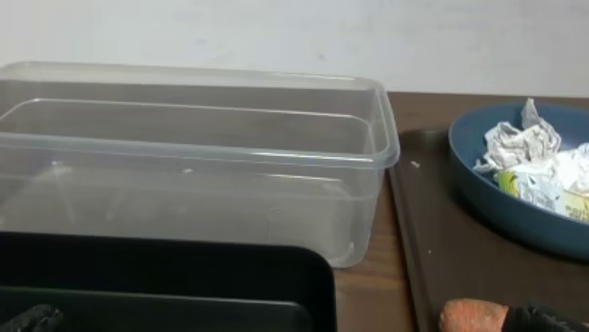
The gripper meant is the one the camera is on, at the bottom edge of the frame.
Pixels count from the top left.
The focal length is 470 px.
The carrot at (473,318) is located 21 centimetres from the end effector's fingertips.
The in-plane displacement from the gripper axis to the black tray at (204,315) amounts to 5 centimetres to the left and 15 centimetres down.
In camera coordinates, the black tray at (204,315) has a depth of 30 centimetres.
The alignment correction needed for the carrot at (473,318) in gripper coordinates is 11 centimetres to the right and 13 centimetres down.
